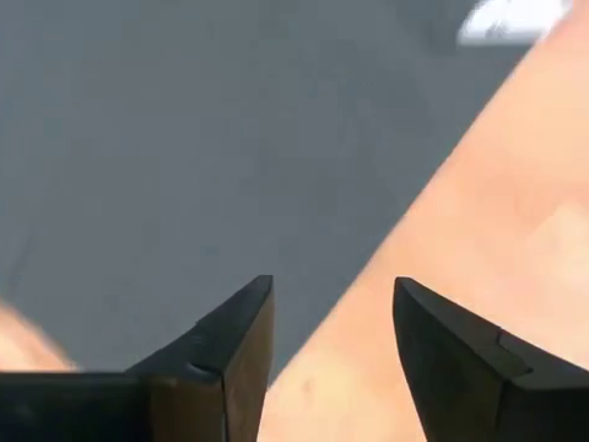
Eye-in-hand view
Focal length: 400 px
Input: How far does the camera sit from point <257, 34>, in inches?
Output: ~10.7 inches.
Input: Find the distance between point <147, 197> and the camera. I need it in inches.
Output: ~12.1 inches.
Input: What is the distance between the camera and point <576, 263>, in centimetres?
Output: ~23.7 centimetres.
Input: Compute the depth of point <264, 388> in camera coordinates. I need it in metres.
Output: ~0.091 metres.
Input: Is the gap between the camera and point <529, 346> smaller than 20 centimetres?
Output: Yes.
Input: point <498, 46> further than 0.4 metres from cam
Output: No.
